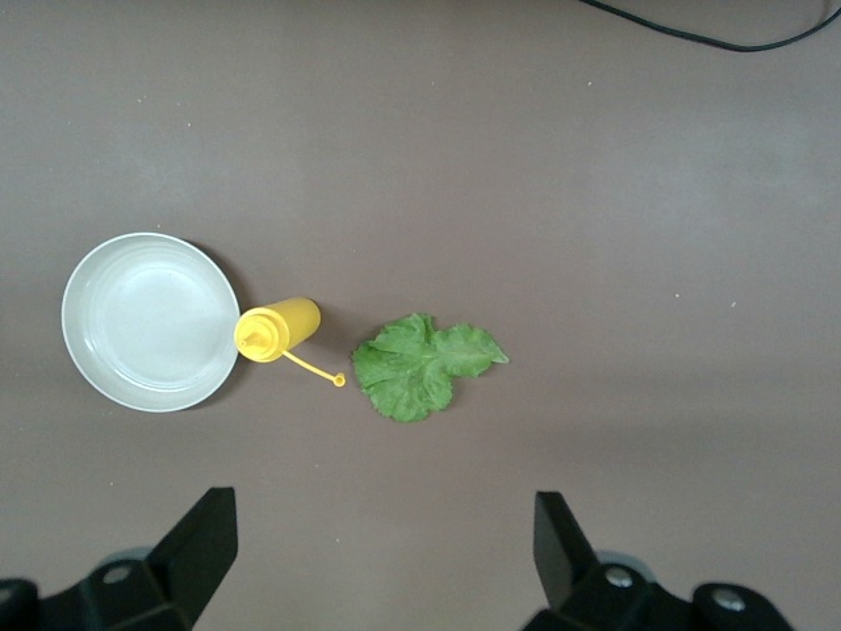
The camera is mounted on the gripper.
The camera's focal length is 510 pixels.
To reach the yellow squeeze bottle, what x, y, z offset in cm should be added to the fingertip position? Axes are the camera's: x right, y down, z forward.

[-11.2, -4.9, 25.9]

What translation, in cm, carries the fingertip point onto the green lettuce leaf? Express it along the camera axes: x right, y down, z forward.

[0.8, -0.5, 39.9]

